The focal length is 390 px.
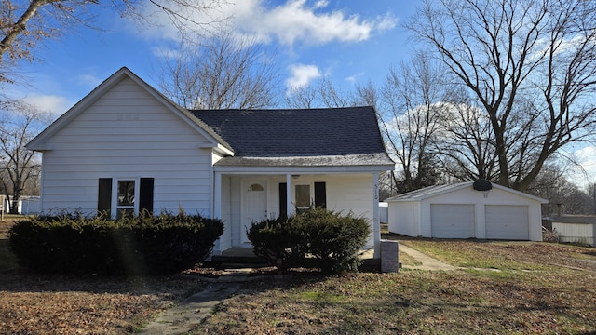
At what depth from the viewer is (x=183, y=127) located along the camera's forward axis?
1077cm

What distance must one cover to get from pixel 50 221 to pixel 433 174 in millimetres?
33411

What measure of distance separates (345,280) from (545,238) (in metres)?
20.8

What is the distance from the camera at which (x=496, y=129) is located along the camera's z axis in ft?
99.3

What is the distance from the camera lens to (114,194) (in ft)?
35.2

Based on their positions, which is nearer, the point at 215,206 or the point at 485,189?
the point at 215,206

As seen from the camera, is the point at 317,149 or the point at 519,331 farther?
the point at 317,149

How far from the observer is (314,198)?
1263 centimetres

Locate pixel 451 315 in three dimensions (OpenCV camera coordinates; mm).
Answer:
(2381, 2308, 5984)

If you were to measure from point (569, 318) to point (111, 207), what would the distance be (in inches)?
417

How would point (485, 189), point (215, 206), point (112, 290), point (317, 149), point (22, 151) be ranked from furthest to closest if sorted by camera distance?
point (22, 151)
point (485, 189)
point (317, 149)
point (215, 206)
point (112, 290)

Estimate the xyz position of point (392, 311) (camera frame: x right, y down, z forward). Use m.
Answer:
(1.51, 2.30, 6.15)

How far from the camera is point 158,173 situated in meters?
10.7

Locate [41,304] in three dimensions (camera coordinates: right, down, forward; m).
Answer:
(-4.18, 2.24, 6.27)

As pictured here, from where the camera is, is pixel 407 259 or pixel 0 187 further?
pixel 0 187

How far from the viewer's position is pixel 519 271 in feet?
34.6

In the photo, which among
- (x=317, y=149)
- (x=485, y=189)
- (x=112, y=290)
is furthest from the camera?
(x=485, y=189)

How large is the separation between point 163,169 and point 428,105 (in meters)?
29.8

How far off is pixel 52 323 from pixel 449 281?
7.47m

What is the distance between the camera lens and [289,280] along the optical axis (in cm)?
835

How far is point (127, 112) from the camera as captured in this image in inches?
429

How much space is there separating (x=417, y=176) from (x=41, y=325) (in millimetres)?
34934

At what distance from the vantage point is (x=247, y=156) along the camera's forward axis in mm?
12242
